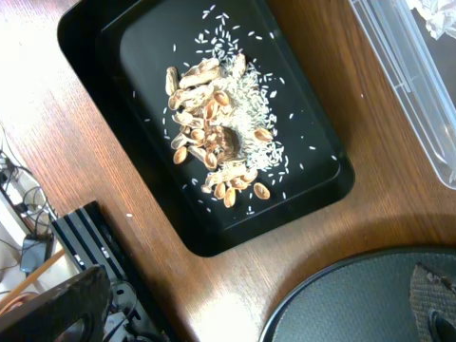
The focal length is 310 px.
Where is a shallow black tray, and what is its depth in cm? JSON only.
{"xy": [120, 36], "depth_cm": 31.3}
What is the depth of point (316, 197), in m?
0.317
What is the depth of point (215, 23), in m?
0.294
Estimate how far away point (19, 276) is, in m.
1.617
